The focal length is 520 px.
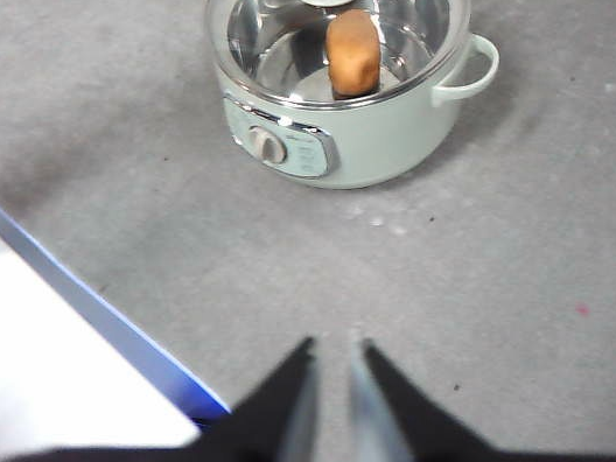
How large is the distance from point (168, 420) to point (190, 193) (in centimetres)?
23.0

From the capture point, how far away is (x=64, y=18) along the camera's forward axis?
73.0 centimetres

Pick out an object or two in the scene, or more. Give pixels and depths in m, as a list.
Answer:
- pot [379,142]: 0.463 m
- potato [354,50]: 0.494 m

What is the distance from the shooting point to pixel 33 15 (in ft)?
2.43

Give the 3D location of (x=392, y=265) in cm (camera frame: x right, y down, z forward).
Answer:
(8.1, 3.3, 49.5)

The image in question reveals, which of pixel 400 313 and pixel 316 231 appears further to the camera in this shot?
pixel 316 231

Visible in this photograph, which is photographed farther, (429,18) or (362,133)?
(429,18)

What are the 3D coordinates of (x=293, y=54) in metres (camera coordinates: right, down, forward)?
(-0.015, -0.191, 0.577)

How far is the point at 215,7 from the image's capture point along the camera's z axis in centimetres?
50.6

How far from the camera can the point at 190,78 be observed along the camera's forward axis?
2.125 ft

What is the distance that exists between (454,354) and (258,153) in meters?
0.25

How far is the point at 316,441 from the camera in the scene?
1.405 ft

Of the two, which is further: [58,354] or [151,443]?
[58,354]

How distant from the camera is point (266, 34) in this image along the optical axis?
0.55m

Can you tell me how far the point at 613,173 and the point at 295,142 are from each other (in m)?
0.32

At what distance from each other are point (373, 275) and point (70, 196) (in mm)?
338

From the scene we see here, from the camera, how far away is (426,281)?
0.48 meters

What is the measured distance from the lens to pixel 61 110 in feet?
2.13
